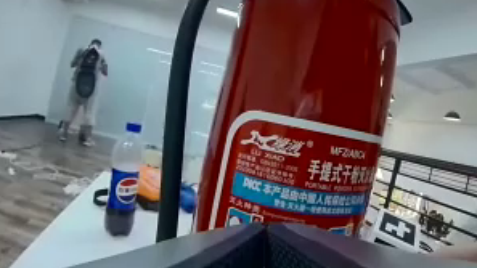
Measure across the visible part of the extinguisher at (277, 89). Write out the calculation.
Physical size ≈ 14.4 cm
Endpoints: (169, 79), (389, 100)
Apparent size = √((389 - 169)² + (100 - 79)²) = 221 px
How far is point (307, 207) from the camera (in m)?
0.12
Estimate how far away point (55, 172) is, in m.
2.11
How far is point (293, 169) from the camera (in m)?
0.12
